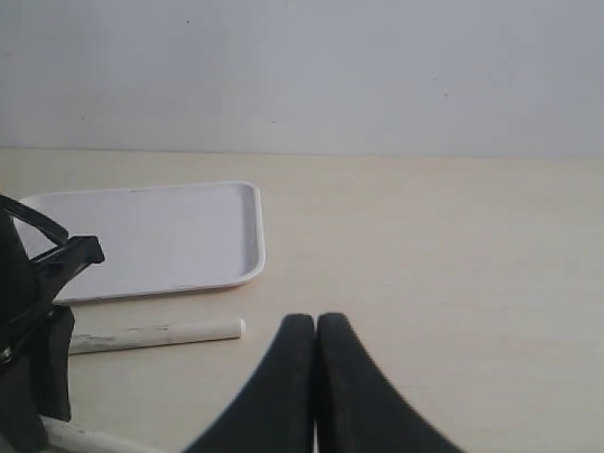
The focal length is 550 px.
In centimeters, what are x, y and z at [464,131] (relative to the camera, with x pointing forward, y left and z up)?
(66.6, -19.7, 11.5)

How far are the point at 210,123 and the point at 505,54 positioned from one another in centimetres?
36.2

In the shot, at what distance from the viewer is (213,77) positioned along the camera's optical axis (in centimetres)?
66.6

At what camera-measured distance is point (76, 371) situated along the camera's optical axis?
1.308ft

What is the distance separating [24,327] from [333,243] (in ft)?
0.95

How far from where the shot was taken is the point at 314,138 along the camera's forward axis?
27.34 inches

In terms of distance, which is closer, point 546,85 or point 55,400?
point 55,400

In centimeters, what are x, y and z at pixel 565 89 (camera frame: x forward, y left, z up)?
(62.3, -29.9, 15.6)

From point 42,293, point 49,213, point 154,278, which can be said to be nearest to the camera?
point 42,293

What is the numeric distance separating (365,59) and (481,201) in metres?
0.21

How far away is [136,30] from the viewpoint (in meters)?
0.65

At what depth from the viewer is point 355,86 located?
65.0 centimetres

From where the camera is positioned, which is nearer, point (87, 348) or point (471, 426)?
point (471, 426)

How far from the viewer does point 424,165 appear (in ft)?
2.22

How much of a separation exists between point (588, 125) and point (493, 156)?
11.0 centimetres

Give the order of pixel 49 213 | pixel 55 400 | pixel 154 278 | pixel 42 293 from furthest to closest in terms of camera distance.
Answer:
pixel 49 213
pixel 154 278
pixel 55 400
pixel 42 293

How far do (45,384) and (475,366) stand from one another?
0.28 m

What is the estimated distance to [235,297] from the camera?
46.3 cm

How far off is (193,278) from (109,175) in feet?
0.86

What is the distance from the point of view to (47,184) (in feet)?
2.17

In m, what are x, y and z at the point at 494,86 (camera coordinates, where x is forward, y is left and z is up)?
(0.631, -0.222, 0.161)

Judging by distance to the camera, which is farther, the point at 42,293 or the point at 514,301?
the point at 514,301

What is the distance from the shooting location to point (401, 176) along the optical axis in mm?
651
